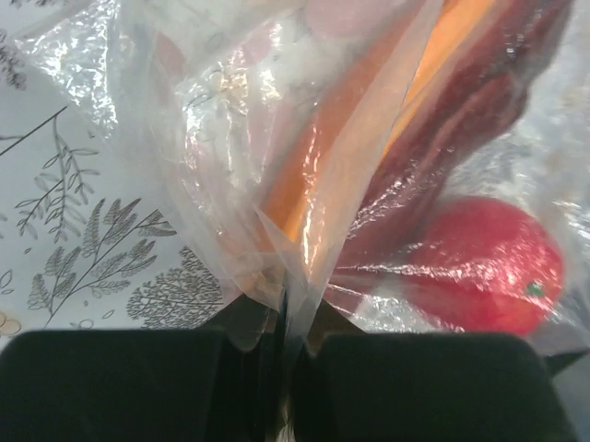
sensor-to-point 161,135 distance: 5.8 inches
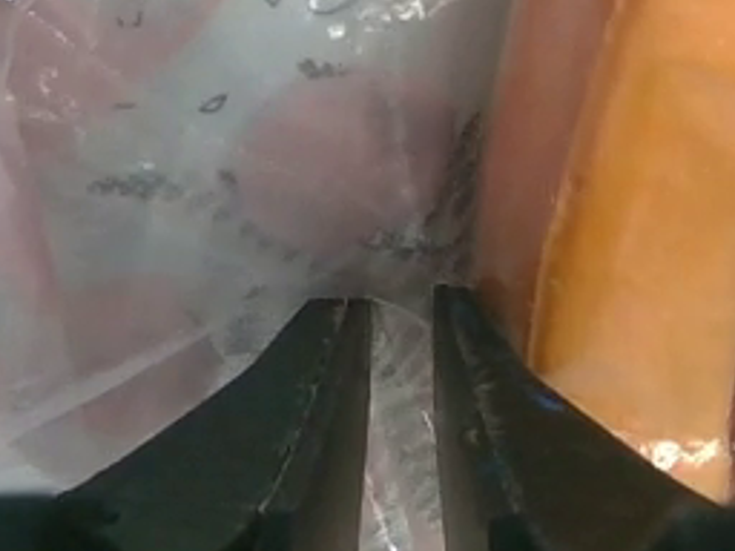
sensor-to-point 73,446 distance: 6.1 inches
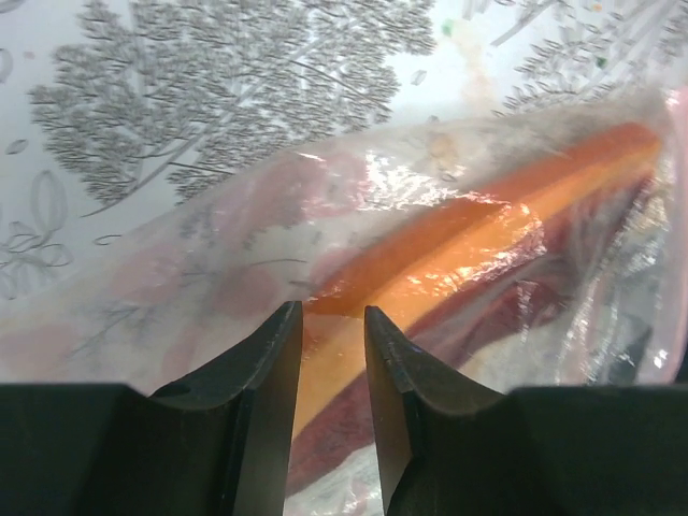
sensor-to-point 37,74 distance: 4.6 inches
